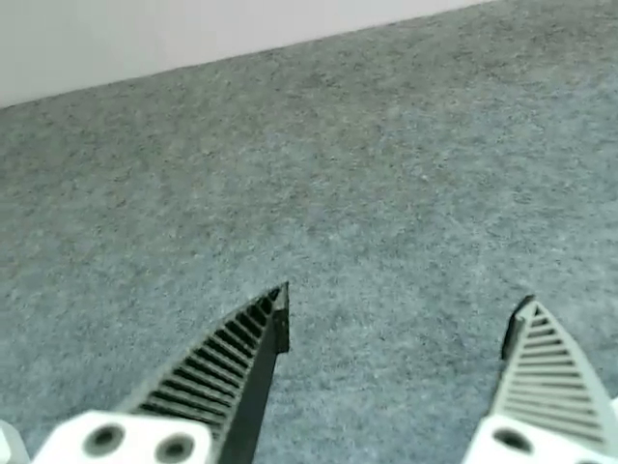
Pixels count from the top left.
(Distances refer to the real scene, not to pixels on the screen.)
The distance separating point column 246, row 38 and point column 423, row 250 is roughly 25.7 cm.
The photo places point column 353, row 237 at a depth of 24.9 cm.
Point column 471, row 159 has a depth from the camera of 26.8 cm.
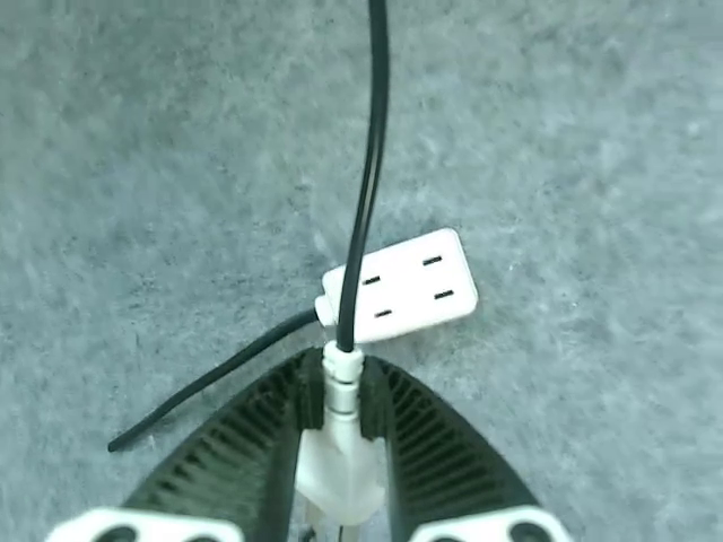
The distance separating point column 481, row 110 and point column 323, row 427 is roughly 11.8 cm.
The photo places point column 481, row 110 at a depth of 17.5 cm.
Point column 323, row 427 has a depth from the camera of 12.0 cm.
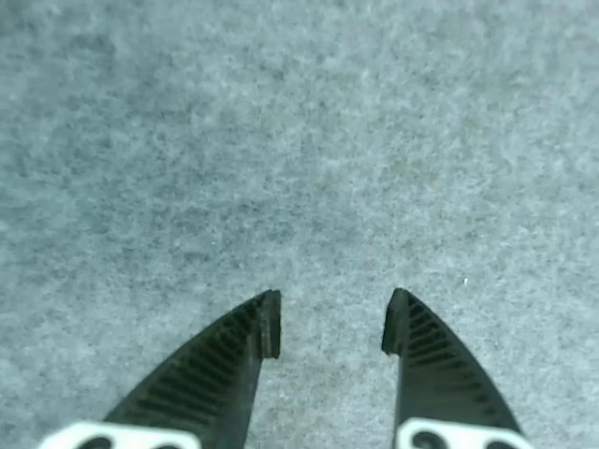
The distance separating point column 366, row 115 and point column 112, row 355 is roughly 12.0 cm.
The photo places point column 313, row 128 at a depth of 13.6 cm.
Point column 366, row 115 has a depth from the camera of 13.5 cm.
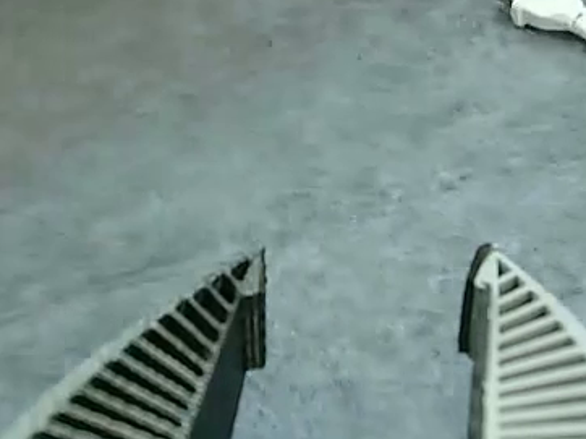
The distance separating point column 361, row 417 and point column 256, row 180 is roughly 10.1 cm.
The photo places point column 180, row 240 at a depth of 29.8 cm.
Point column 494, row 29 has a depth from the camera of 27.8 cm.
